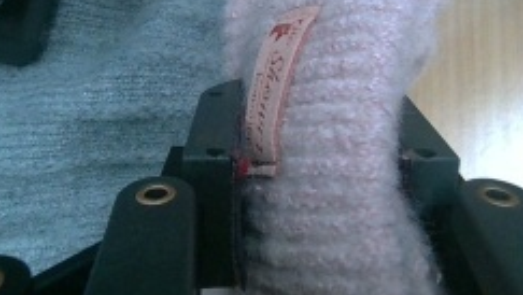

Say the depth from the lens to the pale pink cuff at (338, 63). 8.5 cm.
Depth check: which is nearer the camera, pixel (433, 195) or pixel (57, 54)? Pixel (433, 195).
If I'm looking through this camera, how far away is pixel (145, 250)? 6.0 cm.
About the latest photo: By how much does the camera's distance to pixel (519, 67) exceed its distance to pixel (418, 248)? 14.0 cm.
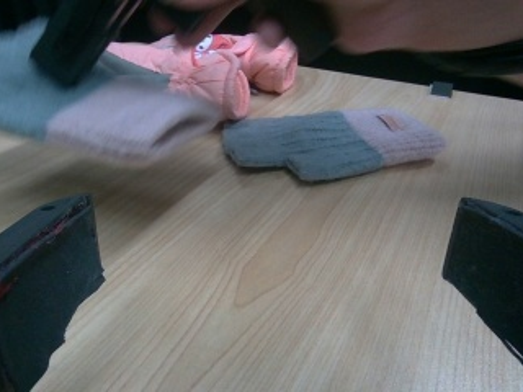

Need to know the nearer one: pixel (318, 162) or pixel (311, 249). Pixel (311, 249).
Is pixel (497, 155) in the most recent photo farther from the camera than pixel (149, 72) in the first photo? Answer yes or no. Yes.
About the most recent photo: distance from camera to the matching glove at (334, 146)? 27.0 cm.
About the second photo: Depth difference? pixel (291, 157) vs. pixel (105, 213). 4.2 cm.
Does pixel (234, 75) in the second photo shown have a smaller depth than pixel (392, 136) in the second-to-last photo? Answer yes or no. No.
